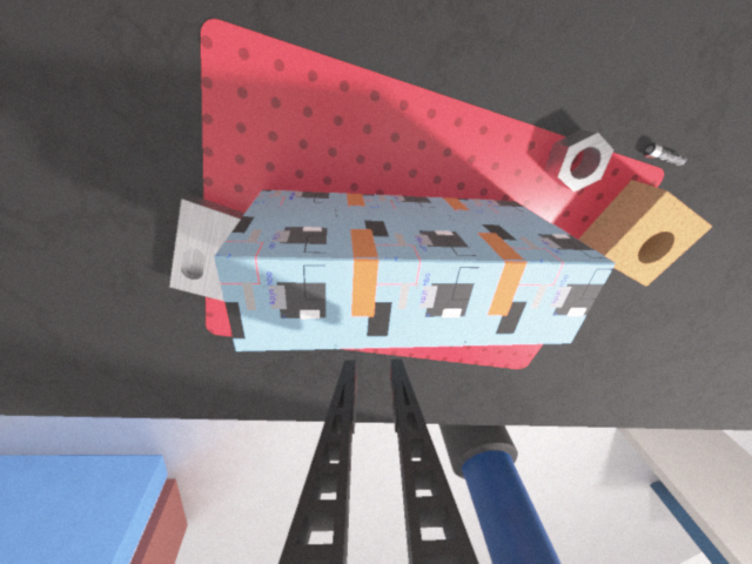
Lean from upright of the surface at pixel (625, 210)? approx. 0 deg
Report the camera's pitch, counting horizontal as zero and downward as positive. approx. 57 deg
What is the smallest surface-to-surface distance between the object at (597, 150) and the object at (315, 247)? approx. 3 centimeters
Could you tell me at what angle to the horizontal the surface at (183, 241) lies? approx. 0 deg
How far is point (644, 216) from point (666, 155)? approx. 5 centimeters
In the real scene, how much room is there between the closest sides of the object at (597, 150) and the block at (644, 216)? approx. 4 centimeters
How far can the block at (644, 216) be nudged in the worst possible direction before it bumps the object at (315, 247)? approx. 6 centimeters
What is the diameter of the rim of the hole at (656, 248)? approx. 3 centimeters
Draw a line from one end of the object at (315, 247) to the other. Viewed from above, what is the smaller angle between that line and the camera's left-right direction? approx. 4 deg
